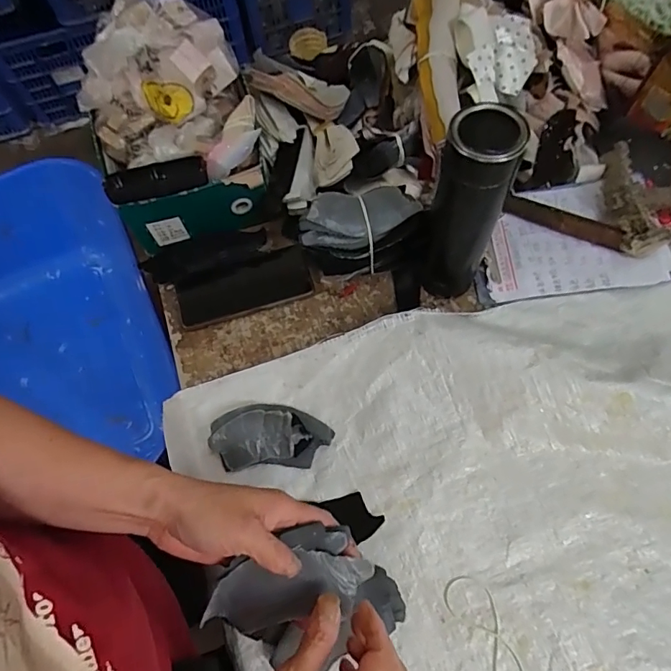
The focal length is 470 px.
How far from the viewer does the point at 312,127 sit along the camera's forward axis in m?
0.627

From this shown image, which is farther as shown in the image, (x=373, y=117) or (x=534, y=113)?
(x=373, y=117)

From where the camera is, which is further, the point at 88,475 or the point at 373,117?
the point at 373,117

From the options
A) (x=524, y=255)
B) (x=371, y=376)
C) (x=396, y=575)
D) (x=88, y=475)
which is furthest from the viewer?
(x=524, y=255)

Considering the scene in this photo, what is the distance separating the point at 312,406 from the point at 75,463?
10.15 inches

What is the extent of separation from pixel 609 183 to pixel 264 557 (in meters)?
0.568

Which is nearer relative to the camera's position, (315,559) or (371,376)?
(315,559)

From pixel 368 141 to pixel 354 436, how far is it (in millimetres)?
363

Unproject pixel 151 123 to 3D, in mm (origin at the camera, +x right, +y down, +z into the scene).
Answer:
(-223, -258, 567)

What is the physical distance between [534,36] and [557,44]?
0.049 m

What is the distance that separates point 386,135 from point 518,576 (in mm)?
509

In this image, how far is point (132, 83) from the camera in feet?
1.827

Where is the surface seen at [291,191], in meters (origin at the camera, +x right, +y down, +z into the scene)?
(-0.055, -0.178, 0.575)

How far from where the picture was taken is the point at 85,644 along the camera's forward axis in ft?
0.731

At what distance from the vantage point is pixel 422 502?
462mm

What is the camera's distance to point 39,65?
59.42 inches

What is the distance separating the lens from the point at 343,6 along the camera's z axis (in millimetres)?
1903

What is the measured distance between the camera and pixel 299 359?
20.77 inches

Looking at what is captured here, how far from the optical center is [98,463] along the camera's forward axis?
0.304 meters

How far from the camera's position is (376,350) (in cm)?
51.8

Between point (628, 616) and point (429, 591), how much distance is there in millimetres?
177

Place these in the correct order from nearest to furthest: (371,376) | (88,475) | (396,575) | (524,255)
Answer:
(88,475), (396,575), (371,376), (524,255)

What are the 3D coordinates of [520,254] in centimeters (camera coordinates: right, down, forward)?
(22.7, -9.9, 57.2)
